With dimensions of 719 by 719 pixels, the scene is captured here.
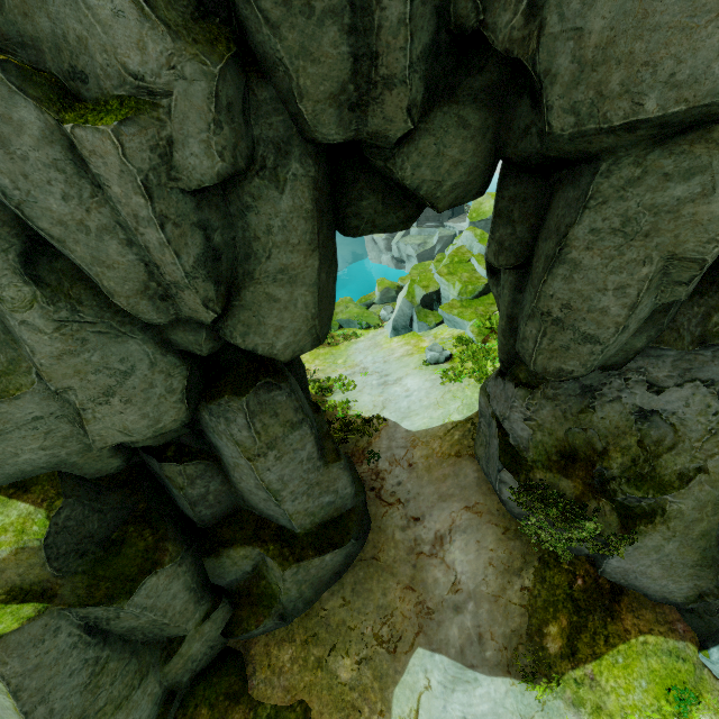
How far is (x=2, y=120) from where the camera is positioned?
3.63 m

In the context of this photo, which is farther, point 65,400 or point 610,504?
point 610,504

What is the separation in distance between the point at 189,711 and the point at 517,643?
824 centimetres

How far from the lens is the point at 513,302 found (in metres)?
7.39

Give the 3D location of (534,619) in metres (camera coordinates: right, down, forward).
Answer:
(4.27, 6.35, 8.78)

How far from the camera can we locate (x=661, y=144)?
3.93 meters

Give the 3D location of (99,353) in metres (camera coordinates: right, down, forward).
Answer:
(-4.13, -0.10, 5.71)

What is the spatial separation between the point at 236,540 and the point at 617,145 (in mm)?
11135

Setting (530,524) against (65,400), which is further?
(530,524)

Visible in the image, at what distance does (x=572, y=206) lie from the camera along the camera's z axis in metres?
4.99

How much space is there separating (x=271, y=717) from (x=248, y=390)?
26.2 ft

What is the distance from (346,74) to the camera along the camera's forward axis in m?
4.08

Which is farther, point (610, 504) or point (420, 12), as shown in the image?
point (610, 504)

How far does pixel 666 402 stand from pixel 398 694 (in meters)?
9.11

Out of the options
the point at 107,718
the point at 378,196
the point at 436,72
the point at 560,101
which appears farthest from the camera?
the point at 107,718

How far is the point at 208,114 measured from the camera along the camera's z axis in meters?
4.01

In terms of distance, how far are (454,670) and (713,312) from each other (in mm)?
9752

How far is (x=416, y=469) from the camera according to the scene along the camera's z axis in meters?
12.3

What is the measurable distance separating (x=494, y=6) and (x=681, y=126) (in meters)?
2.27

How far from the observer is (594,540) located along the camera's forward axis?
7527 mm

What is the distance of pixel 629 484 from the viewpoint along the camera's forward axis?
7.47 meters

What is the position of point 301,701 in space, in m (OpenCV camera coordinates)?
(-1.43, 8.44, 8.87)

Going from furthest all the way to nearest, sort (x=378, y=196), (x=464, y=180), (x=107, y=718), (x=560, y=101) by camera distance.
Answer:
(x=107, y=718) > (x=378, y=196) > (x=464, y=180) > (x=560, y=101)
